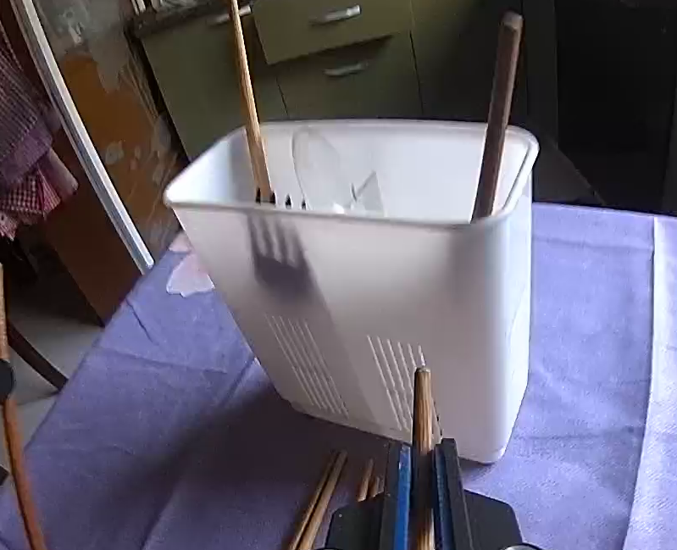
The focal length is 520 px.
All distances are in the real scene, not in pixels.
range the spot at (x=435, y=461) to the spot at (x=640, y=74): 122cm.
more distant: the spot at (x=395, y=61) or the spot at (x=351, y=442): The spot at (x=395, y=61).
farther one between the spot at (x=435, y=461) and the spot at (x=640, y=74): The spot at (x=640, y=74).
measured depth of the spot at (x=68, y=33): 118cm.
the spot at (x=274, y=23) depth estimate: 151cm.
the spot at (x=622, y=397) depth (from camera): 26cm.
